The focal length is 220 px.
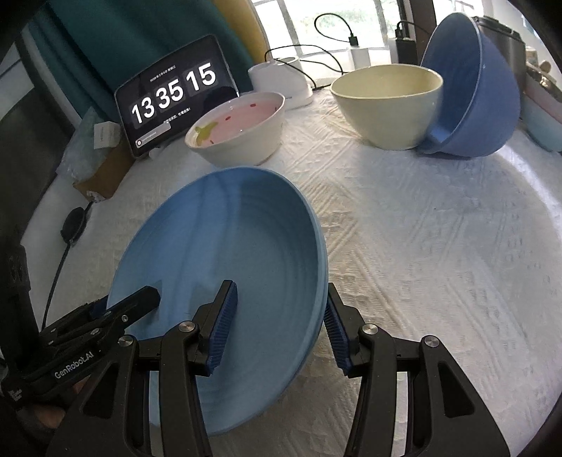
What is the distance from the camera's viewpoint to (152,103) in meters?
0.317

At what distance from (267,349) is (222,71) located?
0.412m

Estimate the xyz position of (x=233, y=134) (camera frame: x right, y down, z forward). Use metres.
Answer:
(-0.058, -0.125, 0.262)

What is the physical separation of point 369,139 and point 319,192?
0.082 meters

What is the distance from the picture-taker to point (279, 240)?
0.135 metres

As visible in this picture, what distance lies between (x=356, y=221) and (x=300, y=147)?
0.119 meters

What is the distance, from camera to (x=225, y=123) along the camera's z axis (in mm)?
257

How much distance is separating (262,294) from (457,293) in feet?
0.428

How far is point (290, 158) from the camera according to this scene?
228mm

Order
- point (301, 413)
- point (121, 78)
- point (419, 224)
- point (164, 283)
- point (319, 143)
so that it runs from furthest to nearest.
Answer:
point (121, 78) > point (319, 143) > point (164, 283) > point (419, 224) > point (301, 413)

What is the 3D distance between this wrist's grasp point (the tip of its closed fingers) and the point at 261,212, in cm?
5.6

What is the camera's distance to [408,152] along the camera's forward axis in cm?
18.1

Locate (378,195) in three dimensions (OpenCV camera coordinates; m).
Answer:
(0.084, -0.028, 0.166)

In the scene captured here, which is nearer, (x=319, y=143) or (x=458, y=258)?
(x=458, y=258)

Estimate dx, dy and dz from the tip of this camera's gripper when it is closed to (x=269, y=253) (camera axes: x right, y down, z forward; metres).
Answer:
(-0.007, -0.021, 0.007)

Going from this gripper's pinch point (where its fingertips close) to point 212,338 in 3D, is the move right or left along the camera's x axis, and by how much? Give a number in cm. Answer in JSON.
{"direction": "left", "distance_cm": 2.6}

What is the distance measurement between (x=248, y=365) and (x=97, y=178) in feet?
1.380

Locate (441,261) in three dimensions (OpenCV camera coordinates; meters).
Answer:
(0.114, 0.022, 0.119)

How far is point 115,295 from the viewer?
0.149 metres

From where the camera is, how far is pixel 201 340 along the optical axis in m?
0.069

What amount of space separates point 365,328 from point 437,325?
0.072 meters

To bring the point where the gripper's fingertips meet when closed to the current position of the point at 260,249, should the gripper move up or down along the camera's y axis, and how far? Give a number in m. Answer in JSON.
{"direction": "up", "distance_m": 0.024}

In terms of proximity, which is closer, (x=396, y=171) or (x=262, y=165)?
(x=396, y=171)

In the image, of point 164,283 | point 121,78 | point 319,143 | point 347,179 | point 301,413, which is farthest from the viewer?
point 121,78

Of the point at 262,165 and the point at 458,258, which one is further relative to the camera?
the point at 262,165

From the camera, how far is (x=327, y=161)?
0.208m

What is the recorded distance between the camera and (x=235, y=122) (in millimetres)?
259
